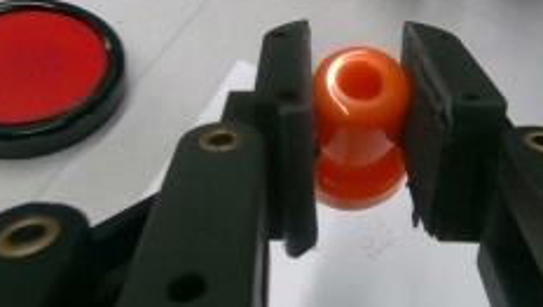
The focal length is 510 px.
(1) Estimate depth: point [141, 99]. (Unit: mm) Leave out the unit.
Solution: 205
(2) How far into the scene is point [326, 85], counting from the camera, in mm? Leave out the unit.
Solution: 97
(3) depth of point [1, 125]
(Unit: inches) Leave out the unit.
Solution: 6.9
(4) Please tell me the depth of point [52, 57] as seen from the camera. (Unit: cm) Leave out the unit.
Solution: 19.6
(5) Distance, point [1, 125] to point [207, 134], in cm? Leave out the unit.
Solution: 12.7
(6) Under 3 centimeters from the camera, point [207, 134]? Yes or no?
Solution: No.
